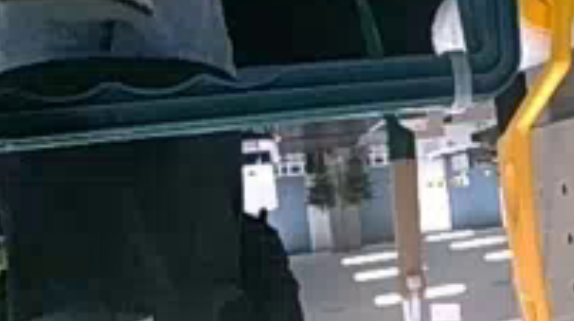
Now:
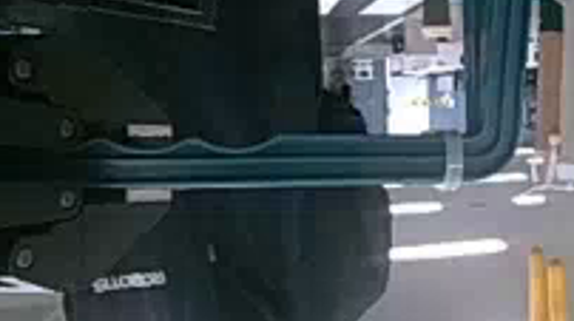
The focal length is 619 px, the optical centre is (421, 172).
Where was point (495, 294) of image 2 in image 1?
out of view
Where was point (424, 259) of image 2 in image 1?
out of view
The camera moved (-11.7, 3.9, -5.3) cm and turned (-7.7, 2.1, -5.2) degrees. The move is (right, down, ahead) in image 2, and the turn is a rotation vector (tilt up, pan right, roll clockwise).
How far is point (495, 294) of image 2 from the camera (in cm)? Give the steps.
Same point in image 1: out of view, so can't triangulate
Depth by eye ≈ 400.6 cm
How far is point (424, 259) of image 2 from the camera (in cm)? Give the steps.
Same point in image 1: out of view, so can't triangulate
Depth by eye ≈ 416.5 cm
